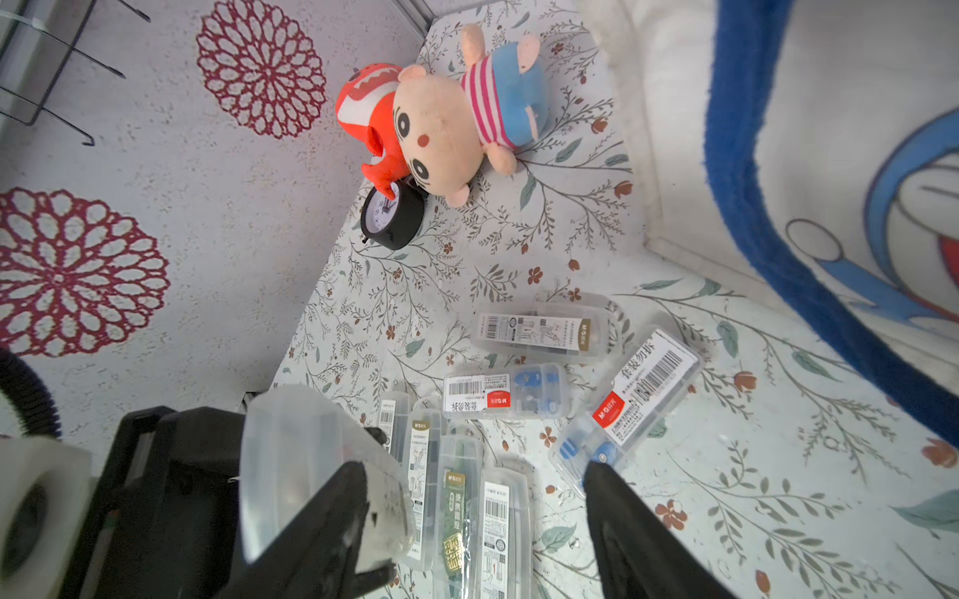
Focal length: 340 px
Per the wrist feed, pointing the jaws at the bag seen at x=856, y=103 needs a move up.
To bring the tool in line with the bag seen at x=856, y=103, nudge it right.
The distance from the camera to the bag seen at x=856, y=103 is nine centimetres.
